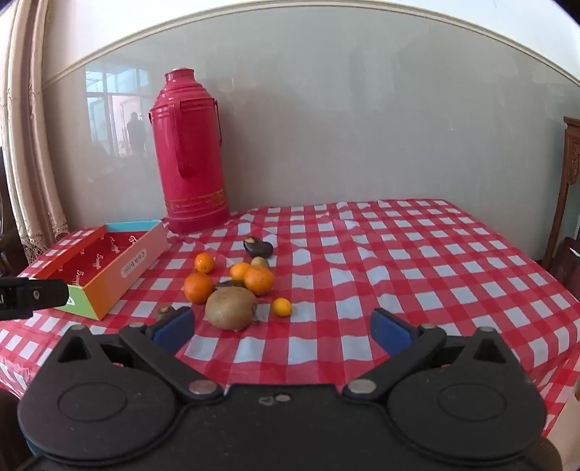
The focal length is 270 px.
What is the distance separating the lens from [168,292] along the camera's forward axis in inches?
14.30

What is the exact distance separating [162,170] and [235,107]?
237 millimetres

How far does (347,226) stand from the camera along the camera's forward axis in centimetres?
54.2

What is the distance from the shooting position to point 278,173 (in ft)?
2.16

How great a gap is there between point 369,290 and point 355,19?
0.65 meters

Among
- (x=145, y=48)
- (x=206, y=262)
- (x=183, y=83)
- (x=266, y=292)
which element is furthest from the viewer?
(x=145, y=48)

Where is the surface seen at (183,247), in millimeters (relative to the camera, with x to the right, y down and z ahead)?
(-192, 4, 494)

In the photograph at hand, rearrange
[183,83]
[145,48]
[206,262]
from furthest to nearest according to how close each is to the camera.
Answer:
[145,48], [183,83], [206,262]

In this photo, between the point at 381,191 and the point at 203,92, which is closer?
the point at 203,92

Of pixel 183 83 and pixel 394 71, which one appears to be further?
pixel 394 71

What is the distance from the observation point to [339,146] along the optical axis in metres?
0.63

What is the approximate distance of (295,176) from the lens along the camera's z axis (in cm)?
66.3

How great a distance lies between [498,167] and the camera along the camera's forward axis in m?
0.61

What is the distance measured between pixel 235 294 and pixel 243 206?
1.448 ft

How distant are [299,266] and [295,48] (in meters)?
0.52

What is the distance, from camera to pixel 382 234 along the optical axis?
1.645ft

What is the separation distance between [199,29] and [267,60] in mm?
208

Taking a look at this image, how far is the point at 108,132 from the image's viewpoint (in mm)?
609

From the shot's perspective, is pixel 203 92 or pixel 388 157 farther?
pixel 388 157

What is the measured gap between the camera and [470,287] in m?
0.32

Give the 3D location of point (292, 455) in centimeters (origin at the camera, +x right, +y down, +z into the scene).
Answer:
(0.2, 3.7, 3.7)

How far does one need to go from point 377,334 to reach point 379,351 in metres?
0.15

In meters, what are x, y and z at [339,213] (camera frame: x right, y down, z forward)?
(0.128, -0.074, 0.611)
